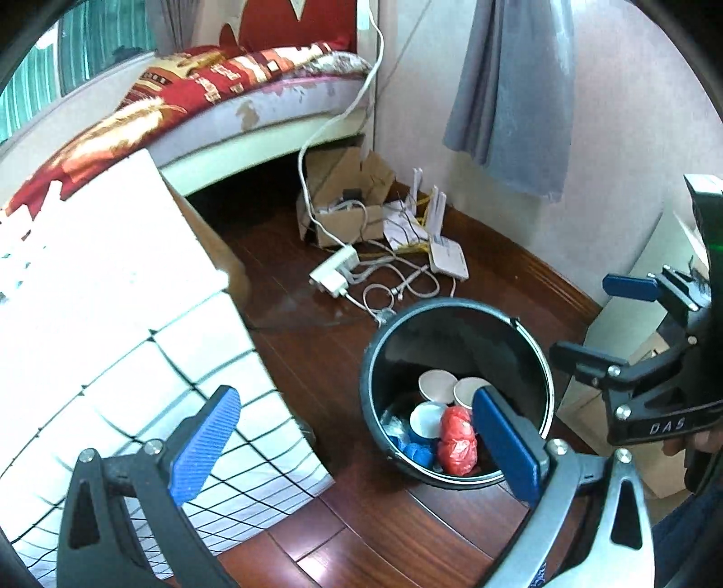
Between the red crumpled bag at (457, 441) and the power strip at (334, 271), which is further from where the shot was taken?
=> The power strip
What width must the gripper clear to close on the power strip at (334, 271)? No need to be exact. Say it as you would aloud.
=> Nine centimetres
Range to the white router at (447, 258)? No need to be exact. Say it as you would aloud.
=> Seventy-two centimetres
